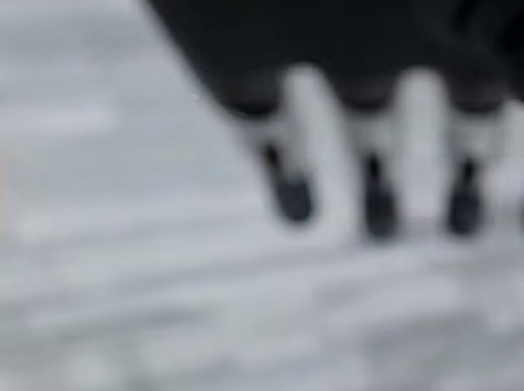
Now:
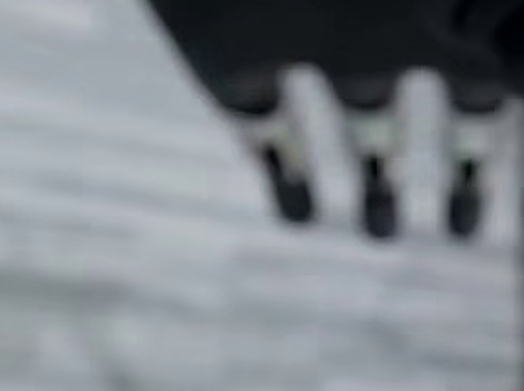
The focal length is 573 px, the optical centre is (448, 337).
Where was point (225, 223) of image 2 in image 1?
[295, 271]
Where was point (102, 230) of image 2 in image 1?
[193, 314]
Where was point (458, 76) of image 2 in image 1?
on the gripper
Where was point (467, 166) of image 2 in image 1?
on the gripper
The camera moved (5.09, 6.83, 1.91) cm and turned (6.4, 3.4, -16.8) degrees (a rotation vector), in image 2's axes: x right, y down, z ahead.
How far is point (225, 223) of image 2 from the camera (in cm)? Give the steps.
Same point in image 1: (295, 271)
Lens distortion: small
Corrected for the turn = (295, 271) rotated by (-6.4, -3.4, 16.8) degrees = (277, 287)
Disparity in y = 287 - 223 = 64 px
Pixels from centre = 287 - 337 = -50 px
Depth = (focal length × move down - pixels from centre × move ahead) / disparity = (573 × 6.83 - (-50) × 1.91) / 64 = (3913.59 - (-95.5)) / 64 = 4009.09 / 64 = 62.6 cm
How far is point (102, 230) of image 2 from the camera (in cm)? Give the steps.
Same point in image 1: (193, 314)
Lens distortion: small
Corrected for the turn = (193, 314) rotated by (-6.4, -3.4, 16.8) degrees = (162, 298)
Disparity in y = 298 - 230 = 68 px
Pixels from centre = 298 - 337 = -39 px
Depth = (focal length × move down - pixels from centre × move ahead) / disparity = (573 × 6.83 - (-39) × 1.91) / 68 = (3913.59 - (-74.49)) / 68 = 3988.08 / 68 = 58.6 cm
